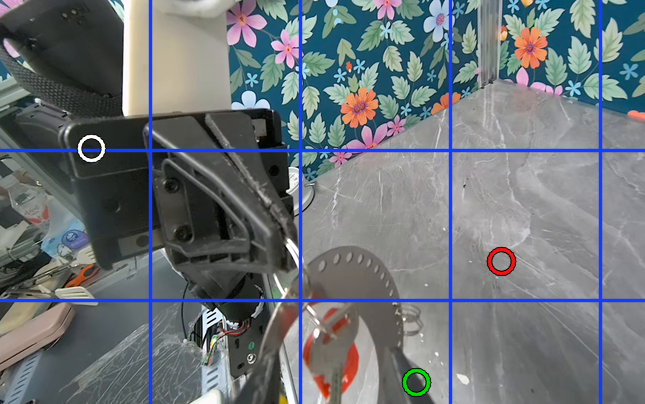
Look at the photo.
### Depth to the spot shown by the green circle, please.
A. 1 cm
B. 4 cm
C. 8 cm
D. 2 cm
C

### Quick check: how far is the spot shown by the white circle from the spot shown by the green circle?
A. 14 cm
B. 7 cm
A

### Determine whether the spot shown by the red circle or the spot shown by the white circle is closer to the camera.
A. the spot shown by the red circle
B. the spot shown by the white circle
B

